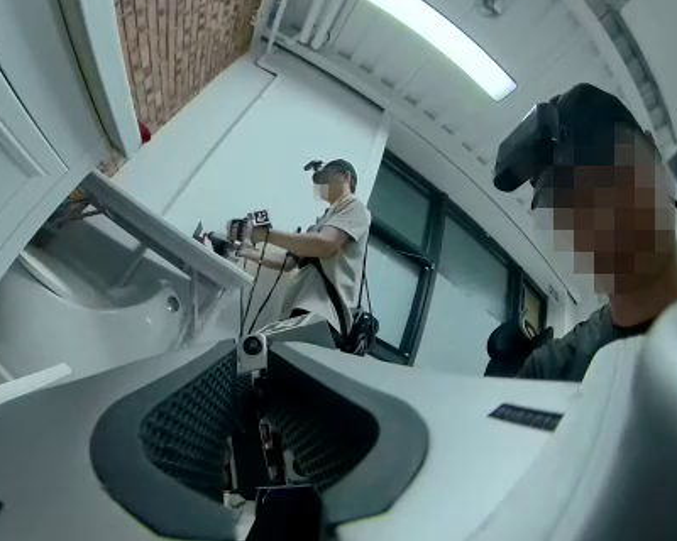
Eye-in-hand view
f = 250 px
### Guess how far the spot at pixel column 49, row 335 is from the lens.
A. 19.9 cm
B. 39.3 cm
B

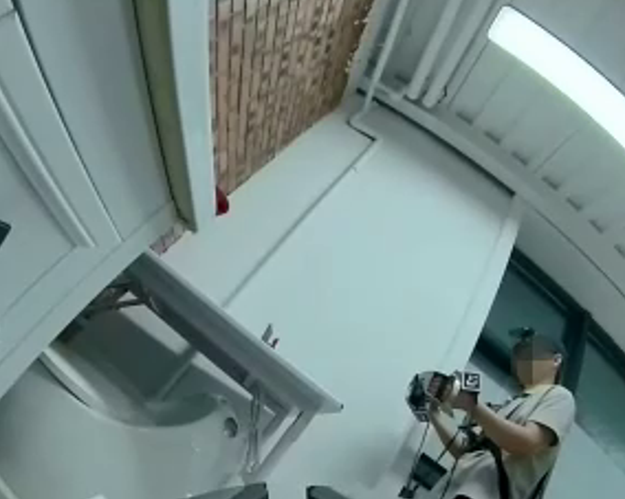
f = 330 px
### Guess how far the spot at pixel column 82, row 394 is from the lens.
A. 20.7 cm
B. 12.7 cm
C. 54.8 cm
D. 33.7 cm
C

